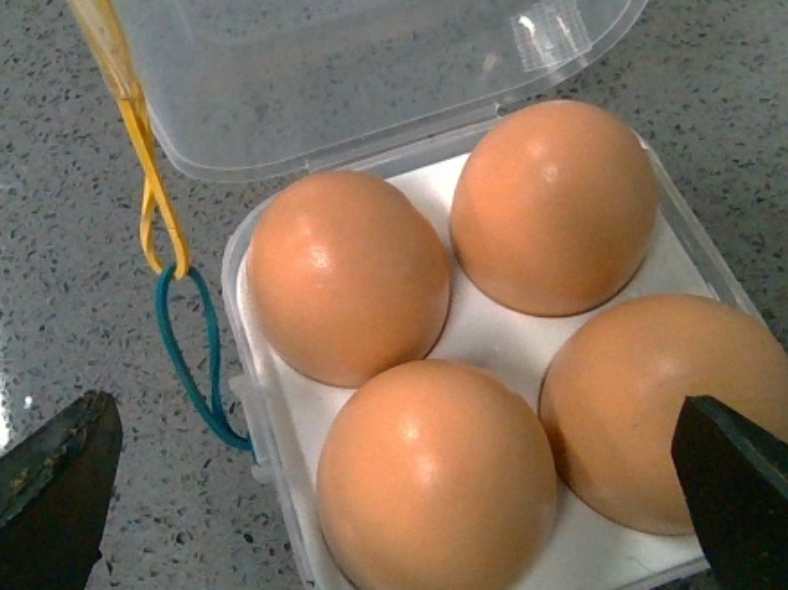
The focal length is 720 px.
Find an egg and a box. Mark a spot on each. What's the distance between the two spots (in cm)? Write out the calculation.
Egg: pixel (437, 490), depth ≈ 11.2 cm
Box: pixel (498, 336), depth ≈ 14.8 cm
Offset across the image ≈ 2.7 cm
Depth offset = 14.8 - 11.2 = 3.6 cm
Straight-line distance = √(offset across the image² + depth offset²) = √(2.7² + 3.6²) = 4.5 cm
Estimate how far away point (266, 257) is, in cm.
13.5
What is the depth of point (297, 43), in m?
0.24
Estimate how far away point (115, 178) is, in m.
0.21
